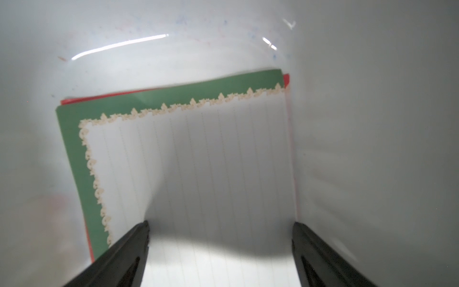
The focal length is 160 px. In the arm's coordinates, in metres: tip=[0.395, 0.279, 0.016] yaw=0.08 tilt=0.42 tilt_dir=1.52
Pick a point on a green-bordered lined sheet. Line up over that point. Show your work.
Green-bordered lined sheet: pixel (198, 174)
Where the gripper would land: (223, 229)
Error right in the picture ≈ -0.015 m
Error up in the picture ≈ 0.032 m
Picture right, in the arm's axes = (cos(yaw), sin(yaw)) = (cos(0.08), sin(0.08)) = (0.997, 0.080)
Picture up, in the arm's axes = (-sin(yaw), cos(yaw)) = (-0.080, 0.997)
Move = error right · picture right + error up · picture up = -0.015 · (0.997, 0.080) + 0.032 · (-0.080, 0.997) = (-0.018, 0.031) m
Target = tip + move = (0.395, 0.279) + (-0.018, 0.031) = (0.377, 0.310) m
Length of the move = √((-0.018)² + 0.031²) = 0.036 m
Lined up before the move (within 0.02 m)? 0.036 ≥ 0.02, so no
